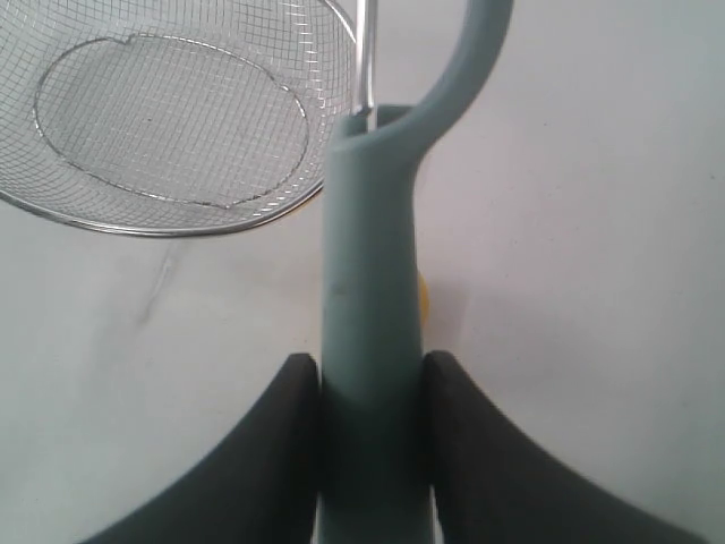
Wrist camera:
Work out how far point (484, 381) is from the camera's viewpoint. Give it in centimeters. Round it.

35

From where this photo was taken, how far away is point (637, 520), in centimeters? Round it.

6

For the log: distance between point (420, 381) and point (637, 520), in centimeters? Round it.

5

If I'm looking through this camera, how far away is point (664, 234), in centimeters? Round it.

37

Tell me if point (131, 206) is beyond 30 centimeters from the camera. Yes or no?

Yes

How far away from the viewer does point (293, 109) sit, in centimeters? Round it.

42

